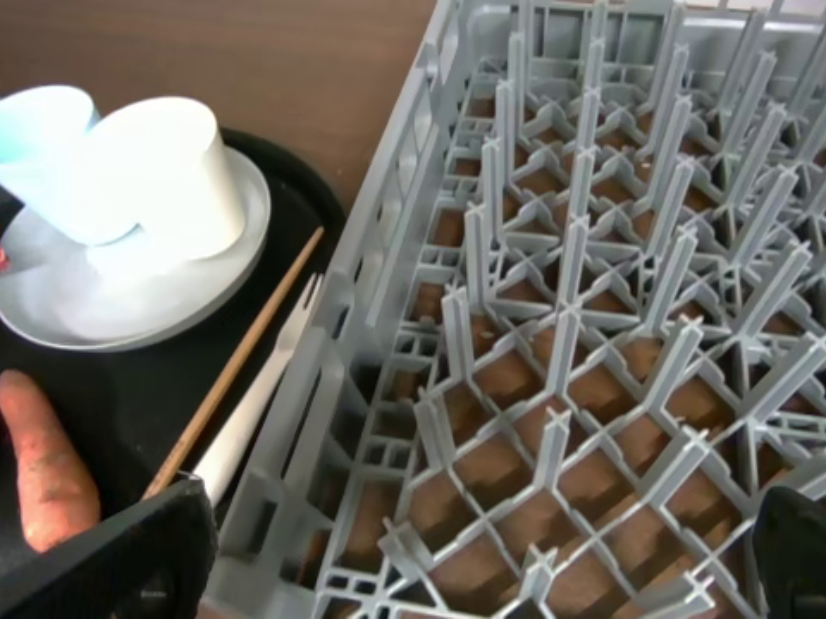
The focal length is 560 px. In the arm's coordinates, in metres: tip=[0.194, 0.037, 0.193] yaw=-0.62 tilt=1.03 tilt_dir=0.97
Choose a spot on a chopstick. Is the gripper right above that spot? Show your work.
Chopstick: at (245, 349)
Going straight down, the gripper lands: below the image
Offset right in the image ≈ -0.150 m
Offset up in the image ≈ 0.146 m
Image right, in the arm's axes = (cos(yaw), sin(yaw)) = (cos(-0.62), sin(-0.62)) = (0.814, -0.581)
Image up, in the arm's axes = (-sin(yaw), cos(yaw)) = (0.581, 0.814)
Move = offset right × image right + offset up × image up = -0.150 × (0.814, -0.581) + 0.146 × (0.581, 0.814) = (-0.037, 0.206) m
Goal = tip + move = (0.194, 0.037) + (-0.037, 0.206) = (0.157, 0.243) m
Length of the move = √((-0.037)² + 0.206²) = 0.209 m
Lined up (within 0.02 m)? 0.209 ≥ 0.02, so no
